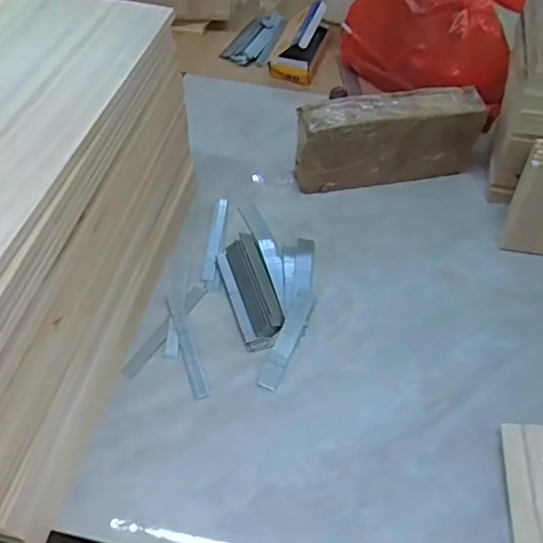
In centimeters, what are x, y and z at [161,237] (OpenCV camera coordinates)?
(-11.3, -3.5, 56.0)

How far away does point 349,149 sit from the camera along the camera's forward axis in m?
0.598

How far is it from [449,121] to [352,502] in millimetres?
402

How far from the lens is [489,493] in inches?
17.83

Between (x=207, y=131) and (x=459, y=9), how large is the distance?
33.7 centimetres

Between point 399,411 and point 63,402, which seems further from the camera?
point 399,411

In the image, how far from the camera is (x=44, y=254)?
14.09 inches

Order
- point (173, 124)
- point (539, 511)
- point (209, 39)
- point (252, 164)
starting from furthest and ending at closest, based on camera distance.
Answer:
point (209, 39) → point (252, 164) → point (173, 124) → point (539, 511)

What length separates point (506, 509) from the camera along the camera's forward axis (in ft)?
1.464

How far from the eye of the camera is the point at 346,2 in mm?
790

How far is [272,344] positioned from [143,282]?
139 mm

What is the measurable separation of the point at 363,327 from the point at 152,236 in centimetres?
22.6

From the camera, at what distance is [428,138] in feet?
2.001

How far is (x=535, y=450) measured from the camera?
45.9 centimetres

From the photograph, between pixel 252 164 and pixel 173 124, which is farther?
pixel 252 164

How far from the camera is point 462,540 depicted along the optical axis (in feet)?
1.432

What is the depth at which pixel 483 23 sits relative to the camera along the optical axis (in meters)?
0.643

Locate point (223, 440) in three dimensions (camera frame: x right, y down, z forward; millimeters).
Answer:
(-42, 147, 474)

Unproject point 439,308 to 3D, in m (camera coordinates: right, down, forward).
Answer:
(0.171, 0.037, 0.553)

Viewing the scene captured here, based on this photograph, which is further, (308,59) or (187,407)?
(308,59)

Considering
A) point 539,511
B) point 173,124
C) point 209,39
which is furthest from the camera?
point 209,39

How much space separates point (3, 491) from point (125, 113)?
284 millimetres

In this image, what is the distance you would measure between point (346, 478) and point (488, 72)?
1.650 feet
